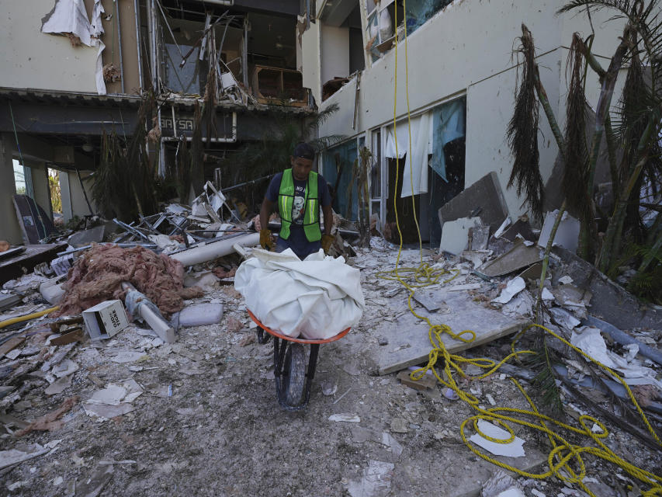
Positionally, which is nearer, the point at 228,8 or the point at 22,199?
the point at 22,199

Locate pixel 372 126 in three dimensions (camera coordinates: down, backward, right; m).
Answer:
(-2.88, -8.26, 0.97)

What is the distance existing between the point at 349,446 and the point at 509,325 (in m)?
1.77

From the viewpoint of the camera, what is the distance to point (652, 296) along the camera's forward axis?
3056 mm

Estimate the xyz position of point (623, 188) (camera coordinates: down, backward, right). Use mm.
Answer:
(-518, -3017, 2523)

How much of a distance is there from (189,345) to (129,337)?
2.02 ft

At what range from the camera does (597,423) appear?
2117 mm

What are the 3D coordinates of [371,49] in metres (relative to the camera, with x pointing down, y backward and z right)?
(-4.62, -8.09, 0.93)

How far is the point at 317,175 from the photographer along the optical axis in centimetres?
310

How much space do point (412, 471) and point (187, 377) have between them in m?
1.82

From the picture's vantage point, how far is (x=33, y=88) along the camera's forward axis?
8.64 meters

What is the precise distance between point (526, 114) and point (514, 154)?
0.44 meters

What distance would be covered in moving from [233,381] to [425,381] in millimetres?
1439

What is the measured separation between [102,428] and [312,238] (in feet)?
6.43

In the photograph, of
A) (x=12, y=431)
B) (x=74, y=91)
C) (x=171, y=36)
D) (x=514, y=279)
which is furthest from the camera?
(x=171, y=36)

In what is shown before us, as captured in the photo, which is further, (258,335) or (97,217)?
(97,217)

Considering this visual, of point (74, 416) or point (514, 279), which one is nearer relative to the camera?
point (74, 416)

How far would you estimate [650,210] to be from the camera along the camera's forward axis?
10.3ft

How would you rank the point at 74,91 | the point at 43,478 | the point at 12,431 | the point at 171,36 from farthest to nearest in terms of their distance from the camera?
1. the point at 171,36
2. the point at 74,91
3. the point at 12,431
4. the point at 43,478

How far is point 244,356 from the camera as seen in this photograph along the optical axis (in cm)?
304

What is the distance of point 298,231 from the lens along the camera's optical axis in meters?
3.09

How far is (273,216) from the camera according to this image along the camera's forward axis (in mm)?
7380

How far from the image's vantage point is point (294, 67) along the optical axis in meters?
15.3
